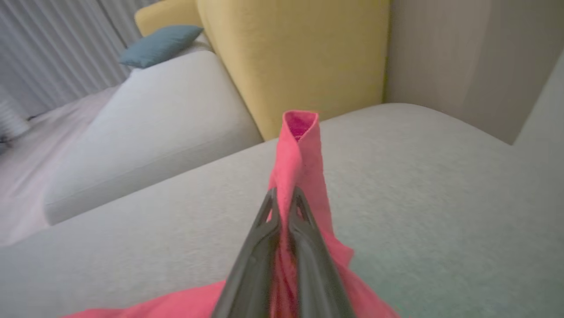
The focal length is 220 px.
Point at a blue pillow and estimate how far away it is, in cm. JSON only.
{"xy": [155, 49], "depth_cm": 128.8}
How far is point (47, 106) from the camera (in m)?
2.862
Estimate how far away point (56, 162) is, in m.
1.499
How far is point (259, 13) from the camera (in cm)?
35.0
